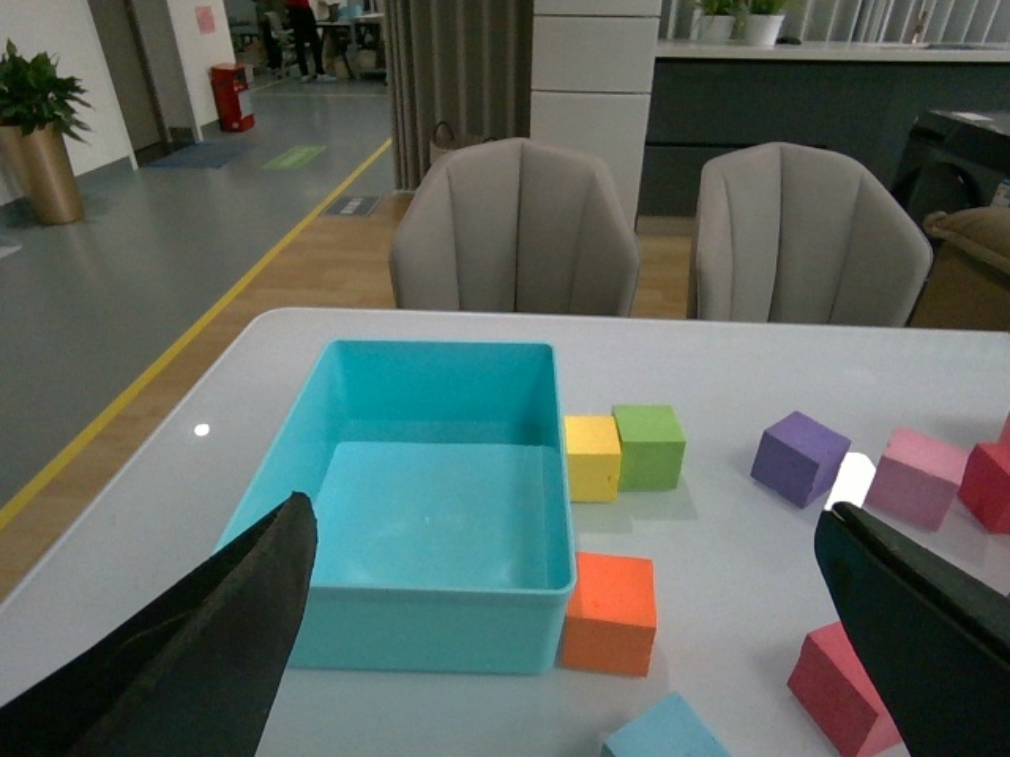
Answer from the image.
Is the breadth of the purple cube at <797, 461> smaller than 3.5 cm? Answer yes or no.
No
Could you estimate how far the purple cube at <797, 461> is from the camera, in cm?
57.1 cm
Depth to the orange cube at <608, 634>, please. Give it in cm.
41.9 cm
